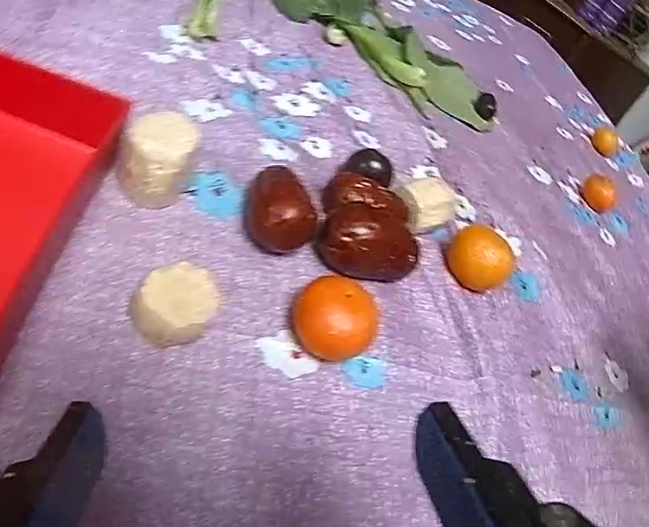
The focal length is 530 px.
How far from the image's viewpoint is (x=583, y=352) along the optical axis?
298 mm

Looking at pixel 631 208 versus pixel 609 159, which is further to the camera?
pixel 609 159

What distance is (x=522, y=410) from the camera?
0.245 metres

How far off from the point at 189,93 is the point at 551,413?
0.262m

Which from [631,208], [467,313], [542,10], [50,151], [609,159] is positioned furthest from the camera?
[542,10]

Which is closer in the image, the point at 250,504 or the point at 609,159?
the point at 250,504

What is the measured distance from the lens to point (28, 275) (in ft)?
0.493

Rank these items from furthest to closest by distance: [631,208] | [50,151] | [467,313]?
[631,208], [467,313], [50,151]

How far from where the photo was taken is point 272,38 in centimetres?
36.8

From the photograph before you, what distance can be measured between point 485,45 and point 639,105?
1396 mm

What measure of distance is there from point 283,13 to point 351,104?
12.1 centimetres

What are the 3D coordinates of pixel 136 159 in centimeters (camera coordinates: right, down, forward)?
(-7.7, -4.3, 20.8)

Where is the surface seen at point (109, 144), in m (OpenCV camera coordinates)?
(-0.086, -0.049, 0.199)

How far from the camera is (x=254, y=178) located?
0.791 ft

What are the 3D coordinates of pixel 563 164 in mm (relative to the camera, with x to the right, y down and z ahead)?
(228, -92, 464)

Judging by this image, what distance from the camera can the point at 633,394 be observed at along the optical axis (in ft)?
0.981

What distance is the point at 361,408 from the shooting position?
0.681 ft

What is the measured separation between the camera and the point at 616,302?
0.355 meters

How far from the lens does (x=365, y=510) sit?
0.180 m

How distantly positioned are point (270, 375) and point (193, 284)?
45 mm

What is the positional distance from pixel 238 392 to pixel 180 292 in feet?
0.138

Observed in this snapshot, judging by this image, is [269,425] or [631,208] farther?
[631,208]

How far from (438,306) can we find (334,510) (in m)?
0.122
